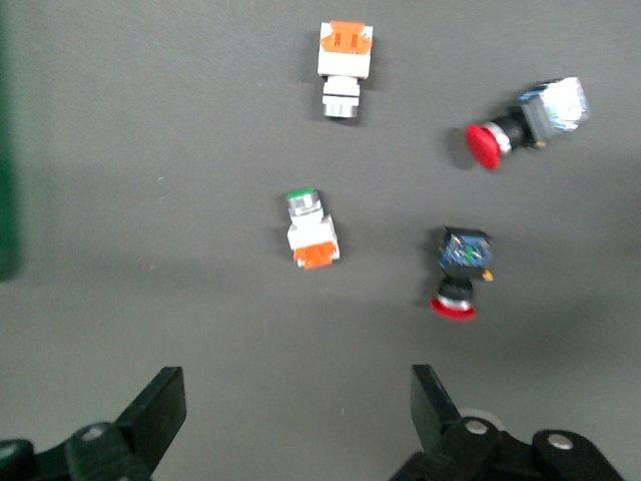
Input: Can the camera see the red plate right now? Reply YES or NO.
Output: NO.
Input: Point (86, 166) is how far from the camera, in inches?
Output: Approx. 13.2 inches.
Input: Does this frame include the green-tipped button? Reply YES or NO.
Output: YES.
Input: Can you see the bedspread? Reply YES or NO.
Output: NO.
